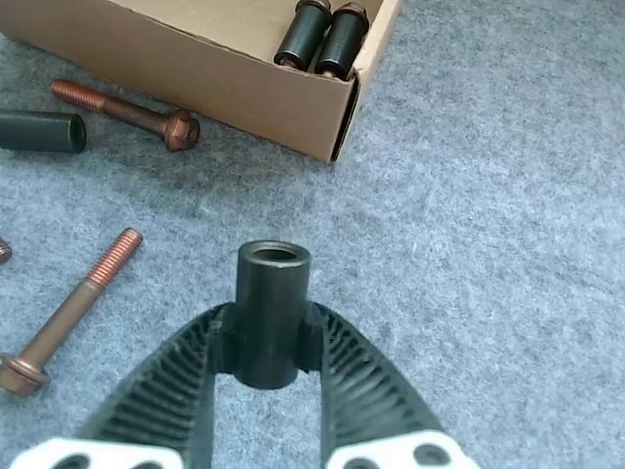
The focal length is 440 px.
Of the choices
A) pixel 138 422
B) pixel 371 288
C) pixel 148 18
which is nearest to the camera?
pixel 138 422

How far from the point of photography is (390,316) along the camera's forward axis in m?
0.201

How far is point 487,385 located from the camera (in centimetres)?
19.3

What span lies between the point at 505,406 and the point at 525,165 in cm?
12.3

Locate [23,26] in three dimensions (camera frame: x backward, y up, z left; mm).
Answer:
(-197, 94, 133)

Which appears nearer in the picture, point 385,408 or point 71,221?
point 385,408

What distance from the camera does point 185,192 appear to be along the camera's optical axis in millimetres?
216

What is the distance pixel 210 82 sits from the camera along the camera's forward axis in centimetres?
19.1

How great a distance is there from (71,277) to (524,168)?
0.229 m

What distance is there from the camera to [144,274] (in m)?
0.200

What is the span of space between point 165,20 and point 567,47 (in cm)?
23.8

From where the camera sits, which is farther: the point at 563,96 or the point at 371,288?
the point at 563,96

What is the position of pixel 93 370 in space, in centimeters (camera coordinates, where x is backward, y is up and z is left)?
(-18.3, -5.7, 9.4)

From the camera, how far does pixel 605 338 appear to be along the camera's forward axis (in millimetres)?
205

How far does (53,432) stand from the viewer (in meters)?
0.174

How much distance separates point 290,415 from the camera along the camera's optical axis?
0.181 meters

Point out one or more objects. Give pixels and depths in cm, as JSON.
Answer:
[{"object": "cardboard box", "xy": [196, 79], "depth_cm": 19.3}, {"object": "dark sleeve", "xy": [274, 304], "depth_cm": 11.0}]

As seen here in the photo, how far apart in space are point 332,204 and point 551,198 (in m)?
0.114
